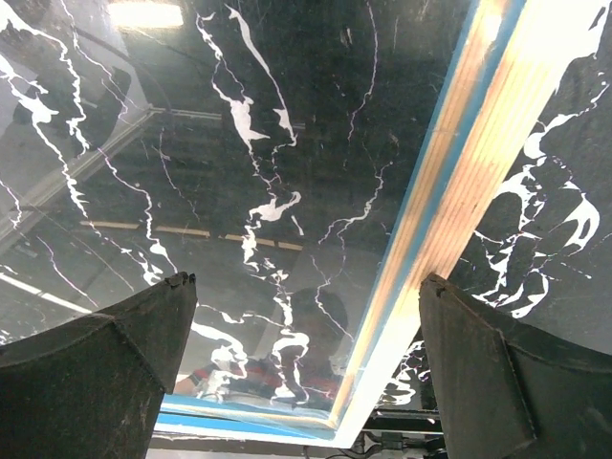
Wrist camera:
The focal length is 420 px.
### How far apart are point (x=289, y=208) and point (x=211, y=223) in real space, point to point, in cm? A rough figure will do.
3cm.

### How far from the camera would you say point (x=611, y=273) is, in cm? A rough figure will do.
17cm.

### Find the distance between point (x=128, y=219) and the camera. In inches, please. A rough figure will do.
7in.

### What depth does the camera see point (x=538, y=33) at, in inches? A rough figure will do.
4in.

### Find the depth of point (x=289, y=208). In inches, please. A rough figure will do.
6in.

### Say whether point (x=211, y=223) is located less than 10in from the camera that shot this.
Yes.

